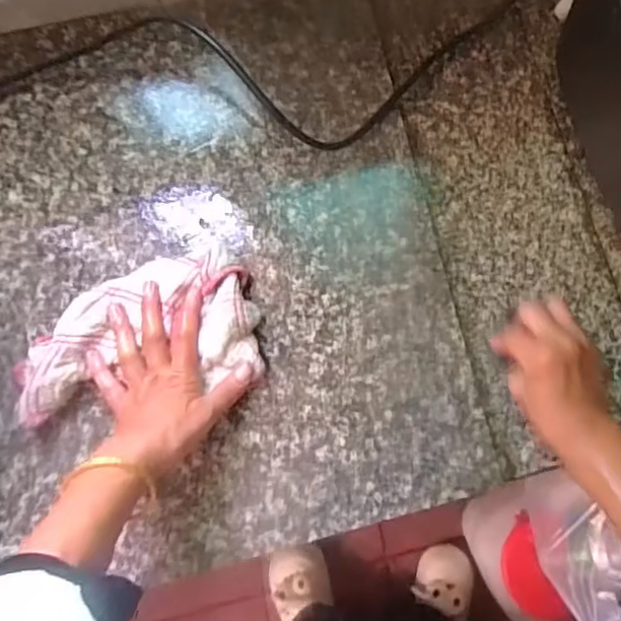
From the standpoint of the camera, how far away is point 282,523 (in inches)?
20.23

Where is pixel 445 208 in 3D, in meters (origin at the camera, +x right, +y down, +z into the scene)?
(0.137, -0.102, 0.546)

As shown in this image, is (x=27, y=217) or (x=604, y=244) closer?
(x=604, y=244)

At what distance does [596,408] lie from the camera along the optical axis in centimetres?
42.7

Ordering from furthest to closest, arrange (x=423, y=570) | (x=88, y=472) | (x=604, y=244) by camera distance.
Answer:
(x=423, y=570) > (x=604, y=244) > (x=88, y=472)

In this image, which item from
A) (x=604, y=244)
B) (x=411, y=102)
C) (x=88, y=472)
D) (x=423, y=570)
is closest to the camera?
(x=88, y=472)

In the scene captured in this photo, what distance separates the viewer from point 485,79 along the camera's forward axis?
0.560 meters

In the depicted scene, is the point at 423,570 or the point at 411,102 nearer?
the point at 411,102

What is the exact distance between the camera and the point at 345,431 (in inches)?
20.32

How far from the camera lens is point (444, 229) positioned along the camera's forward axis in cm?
54.3

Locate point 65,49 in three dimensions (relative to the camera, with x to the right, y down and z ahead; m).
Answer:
(-0.250, -0.278, 0.632)

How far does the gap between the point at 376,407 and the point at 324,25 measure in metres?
0.398

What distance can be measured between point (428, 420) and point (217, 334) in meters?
0.200

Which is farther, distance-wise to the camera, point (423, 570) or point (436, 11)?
point (423, 570)

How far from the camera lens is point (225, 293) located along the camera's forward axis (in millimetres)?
533

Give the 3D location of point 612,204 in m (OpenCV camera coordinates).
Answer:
(0.298, -0.104, 0.509)

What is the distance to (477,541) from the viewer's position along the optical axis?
99.0 centimetres

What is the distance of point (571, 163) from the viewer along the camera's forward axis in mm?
529

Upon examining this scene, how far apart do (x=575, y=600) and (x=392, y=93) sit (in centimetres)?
65.8

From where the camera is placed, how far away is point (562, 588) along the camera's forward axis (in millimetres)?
737

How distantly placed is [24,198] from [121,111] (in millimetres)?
124

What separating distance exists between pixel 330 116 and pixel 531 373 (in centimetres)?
32.1
